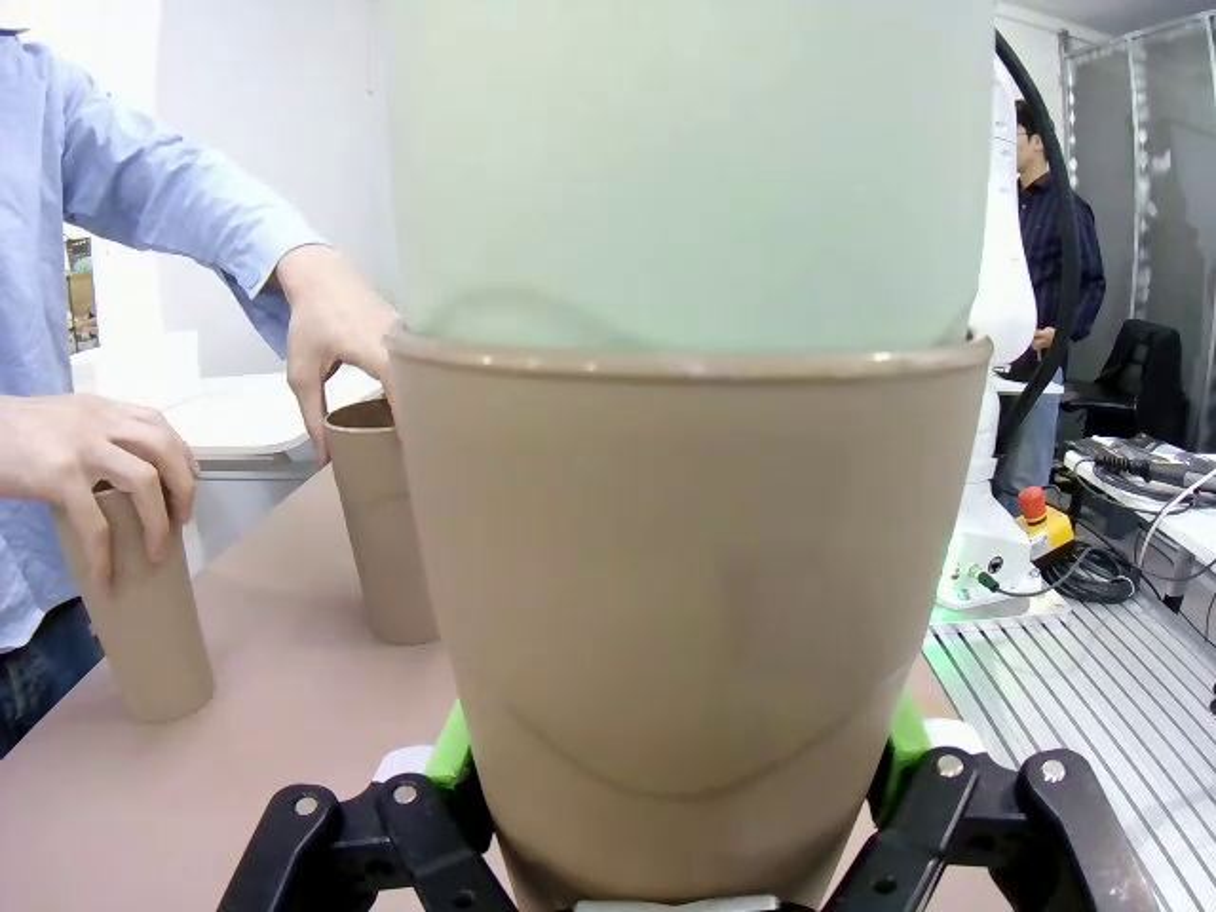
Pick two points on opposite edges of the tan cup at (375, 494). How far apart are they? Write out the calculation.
Physical span ≈ 17.3 cm
Edges: (355, 405), (408, 643)
Span in pixels = sqrt((408 - 355)^2 + (643 - 405)^2) = 244 px
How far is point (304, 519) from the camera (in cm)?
68.3
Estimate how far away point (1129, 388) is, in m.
2.151
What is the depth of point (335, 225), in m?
2.644
